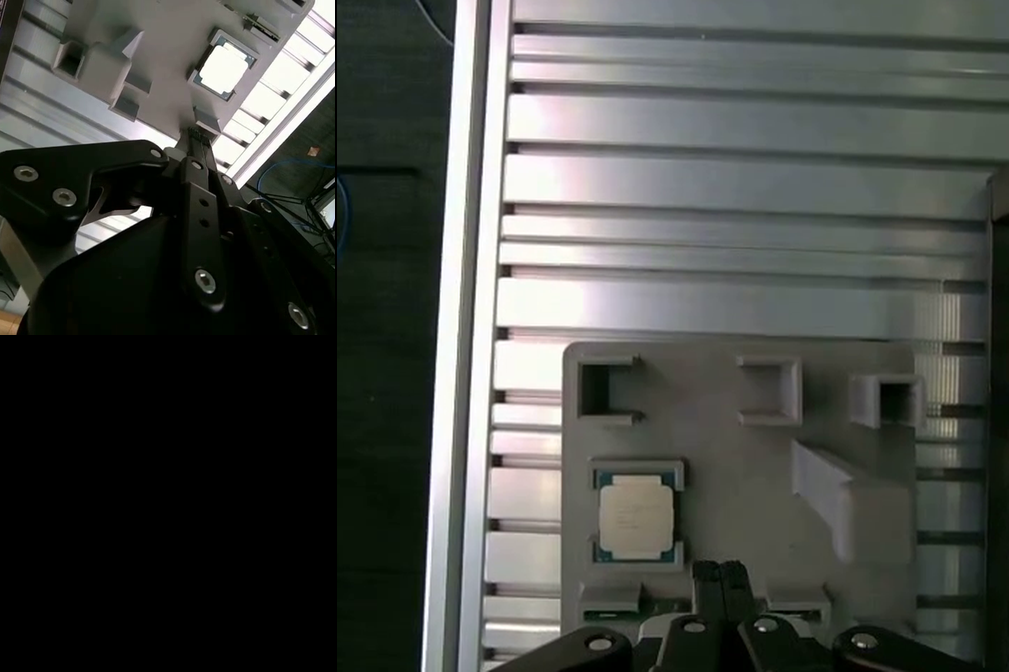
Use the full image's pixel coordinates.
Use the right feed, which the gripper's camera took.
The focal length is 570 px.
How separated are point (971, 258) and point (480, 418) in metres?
0.327

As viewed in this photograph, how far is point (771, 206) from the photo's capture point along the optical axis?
1.176 feet

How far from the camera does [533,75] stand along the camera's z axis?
14.58 inches

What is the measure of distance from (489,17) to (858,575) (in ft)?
1.403

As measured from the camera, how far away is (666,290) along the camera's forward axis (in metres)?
0.359

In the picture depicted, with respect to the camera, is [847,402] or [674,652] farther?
[847,402]

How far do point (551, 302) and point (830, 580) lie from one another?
9.61 inches

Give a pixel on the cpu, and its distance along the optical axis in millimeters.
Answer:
(638, 515), 330 millimeters

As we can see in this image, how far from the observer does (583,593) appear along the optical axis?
1.093ft

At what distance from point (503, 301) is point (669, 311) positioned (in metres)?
0.105

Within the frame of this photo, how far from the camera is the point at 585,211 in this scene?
36.5 centimetres

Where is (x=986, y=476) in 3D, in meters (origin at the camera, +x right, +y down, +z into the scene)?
(0.190, 0.085, 0.330)

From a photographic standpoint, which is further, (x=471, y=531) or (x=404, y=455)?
(x=404, y=455)

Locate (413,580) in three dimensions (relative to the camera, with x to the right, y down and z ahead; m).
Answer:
(-0.547, 0.514, 1.200)

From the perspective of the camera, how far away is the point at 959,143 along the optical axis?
355 millimetres

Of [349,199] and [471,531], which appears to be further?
[349,199]

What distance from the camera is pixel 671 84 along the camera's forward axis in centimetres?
36.6

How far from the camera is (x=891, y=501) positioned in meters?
0.205
